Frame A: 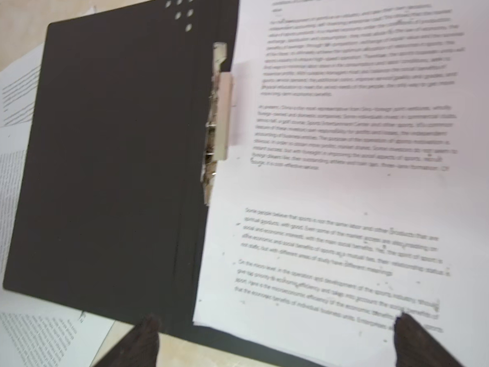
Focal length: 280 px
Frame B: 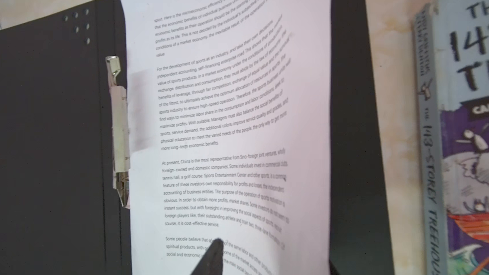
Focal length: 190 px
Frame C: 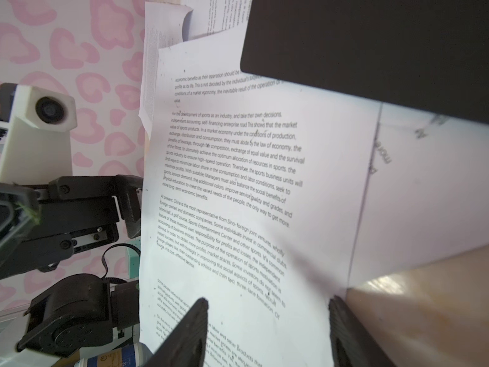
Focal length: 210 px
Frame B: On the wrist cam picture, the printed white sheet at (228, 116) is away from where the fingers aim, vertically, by 29 millimeters up.
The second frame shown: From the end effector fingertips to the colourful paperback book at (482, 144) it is 137 millimeters.
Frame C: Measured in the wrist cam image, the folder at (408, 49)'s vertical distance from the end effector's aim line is 95 millimeters up.
